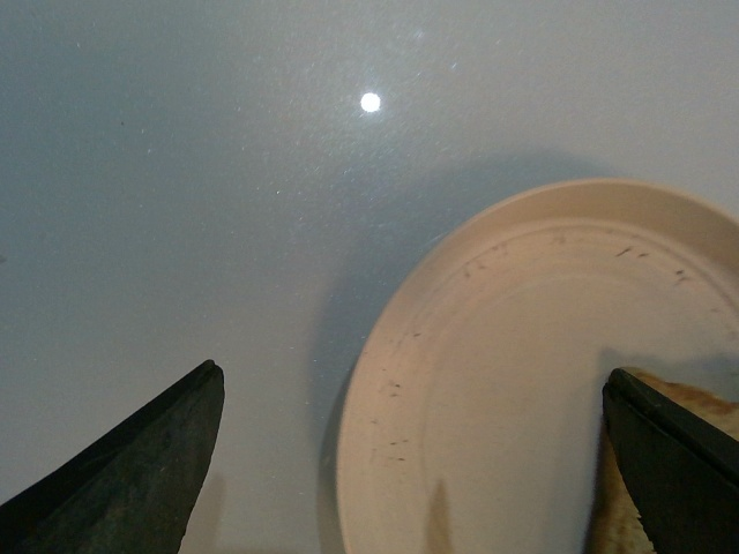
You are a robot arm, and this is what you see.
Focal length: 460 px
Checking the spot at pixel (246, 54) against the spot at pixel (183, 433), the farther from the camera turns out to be the spot at pixel (246, 54).
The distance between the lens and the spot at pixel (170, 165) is 198 mm.
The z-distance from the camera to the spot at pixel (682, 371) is 203 mm.
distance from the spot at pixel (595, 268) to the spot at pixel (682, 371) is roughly 61 mm
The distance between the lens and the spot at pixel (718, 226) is 190 mm.
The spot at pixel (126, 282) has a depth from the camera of 190 mm.
